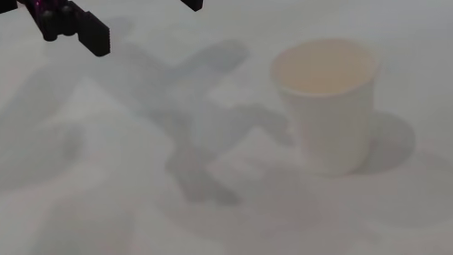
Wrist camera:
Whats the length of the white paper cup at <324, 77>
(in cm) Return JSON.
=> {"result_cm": 9.7}
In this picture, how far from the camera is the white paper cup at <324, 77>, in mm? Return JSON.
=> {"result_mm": 408}
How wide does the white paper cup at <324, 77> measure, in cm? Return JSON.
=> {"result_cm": 5.9}
